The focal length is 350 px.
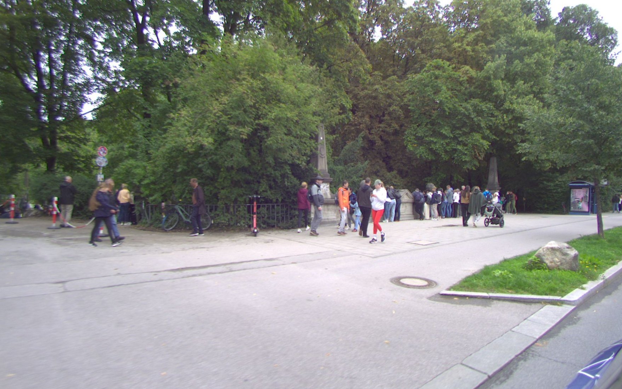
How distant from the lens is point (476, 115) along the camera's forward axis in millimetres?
23674

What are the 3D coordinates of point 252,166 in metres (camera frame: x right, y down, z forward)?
(-2.08, -0.97, 12.54)

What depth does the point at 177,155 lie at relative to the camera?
1253cm

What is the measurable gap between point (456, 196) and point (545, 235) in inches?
344

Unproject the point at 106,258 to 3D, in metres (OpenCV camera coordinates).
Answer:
(-4.03, 1.21, 6.87)

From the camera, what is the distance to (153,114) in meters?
15.2

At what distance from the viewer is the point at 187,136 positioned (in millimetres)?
9987

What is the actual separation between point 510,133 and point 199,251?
24770 millimetres

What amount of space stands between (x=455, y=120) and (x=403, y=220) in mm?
11288

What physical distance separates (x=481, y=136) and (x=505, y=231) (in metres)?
12.1

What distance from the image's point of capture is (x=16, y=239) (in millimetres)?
8750

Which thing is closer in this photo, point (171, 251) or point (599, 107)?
point (171, 251)

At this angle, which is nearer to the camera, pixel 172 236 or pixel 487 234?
pixel 172 236

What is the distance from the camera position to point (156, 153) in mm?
12520

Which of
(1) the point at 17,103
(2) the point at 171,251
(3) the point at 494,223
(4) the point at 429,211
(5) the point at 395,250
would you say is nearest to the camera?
(2) the point at 171,251

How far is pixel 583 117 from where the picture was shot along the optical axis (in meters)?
10.7

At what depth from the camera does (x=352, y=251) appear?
8.20 m

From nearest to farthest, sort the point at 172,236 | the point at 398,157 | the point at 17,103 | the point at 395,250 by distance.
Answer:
1. the point at 395,250
2. the point at 172,236
3. the point at 17,103
4. the point at 398,157

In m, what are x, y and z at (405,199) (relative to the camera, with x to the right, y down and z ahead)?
(4.83, 0.24, 18.10)

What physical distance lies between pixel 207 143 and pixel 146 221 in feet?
13.5

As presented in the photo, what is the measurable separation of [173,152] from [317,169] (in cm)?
528

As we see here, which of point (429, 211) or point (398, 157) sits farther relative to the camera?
point (398, 157)

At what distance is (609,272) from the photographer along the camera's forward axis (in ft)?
21.6
